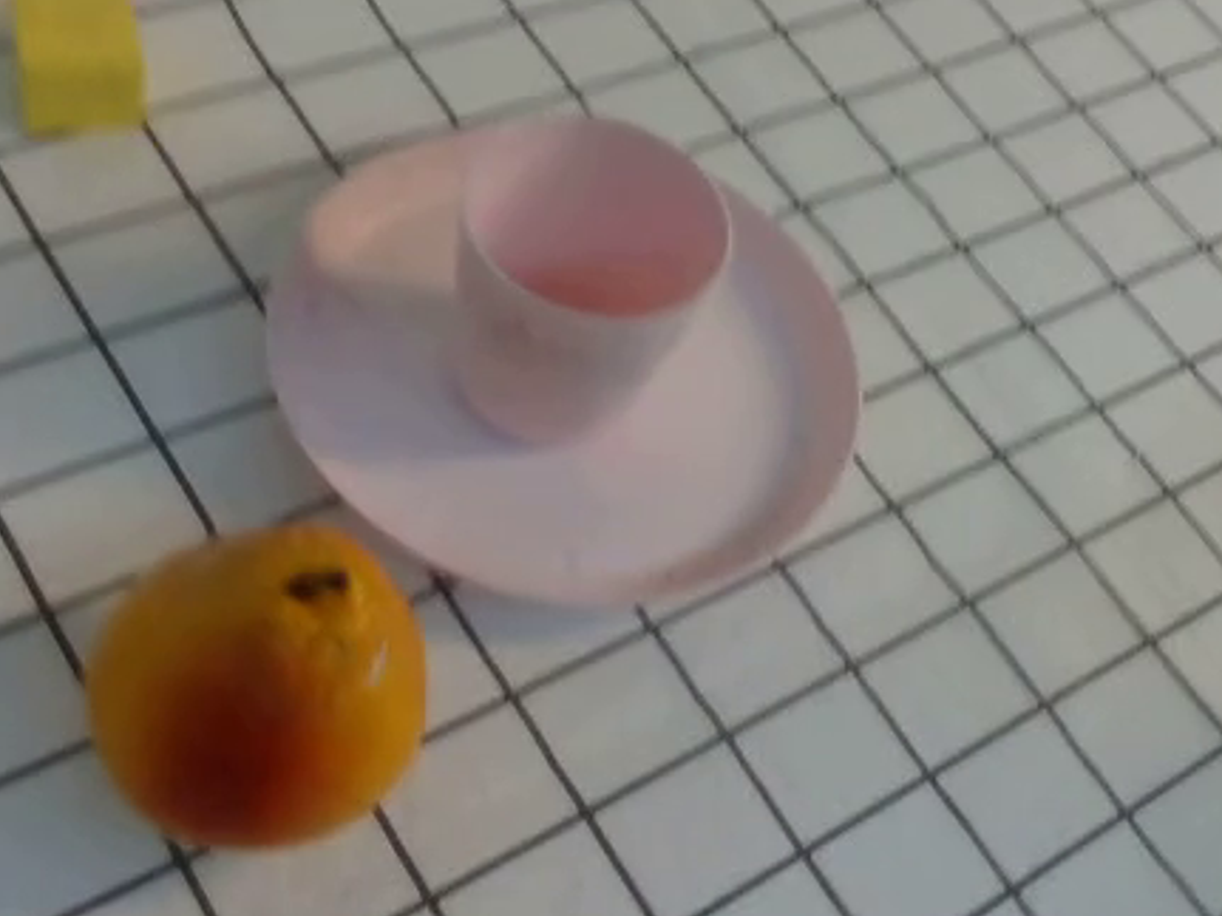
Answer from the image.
[request] the cup @ (x=585, y=273) how wide
Tell me briefly.
[reply] Around 2.9 inches, I'd say.
[request] How far back from the lens is the plate @ (x=701, y=477)? Tell me briefly.
[reply] Somewhere near 21.2 inches.
[request] how far away is the cup @ (x=585, y=273) from the camera in this shot
Answer in a sentence.
[reply] I'd estimate 21.0 inches.
